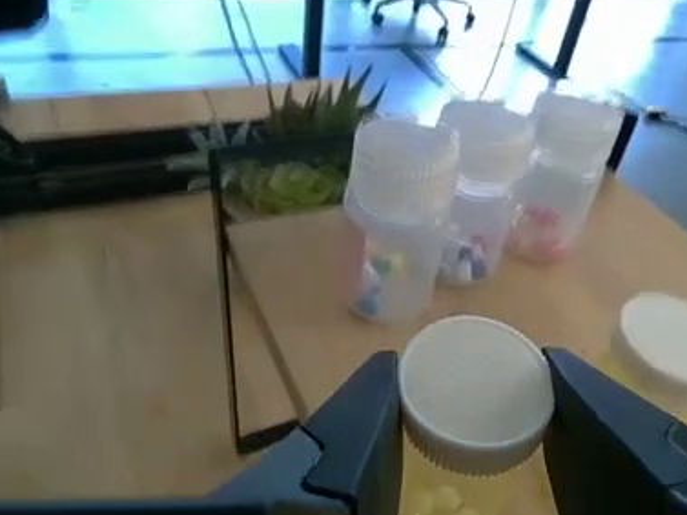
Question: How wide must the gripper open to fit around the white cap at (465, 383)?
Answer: 2 centimetres

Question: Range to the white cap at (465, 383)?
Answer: 9 centimetres

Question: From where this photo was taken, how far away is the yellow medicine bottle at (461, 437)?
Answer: 9 centimetres

